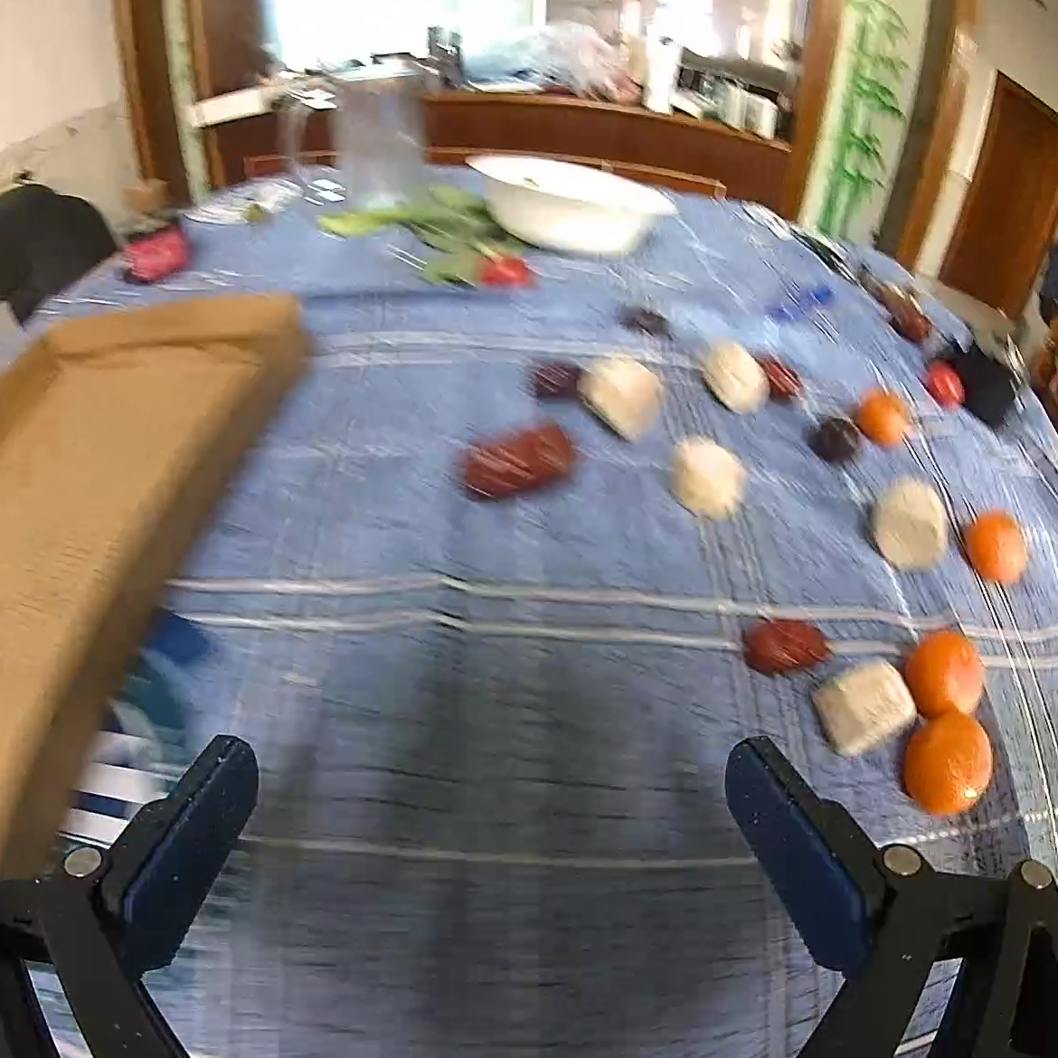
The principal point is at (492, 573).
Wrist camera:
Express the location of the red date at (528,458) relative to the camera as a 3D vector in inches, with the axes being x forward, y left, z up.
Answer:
(7.7, -0.5, 1.7)
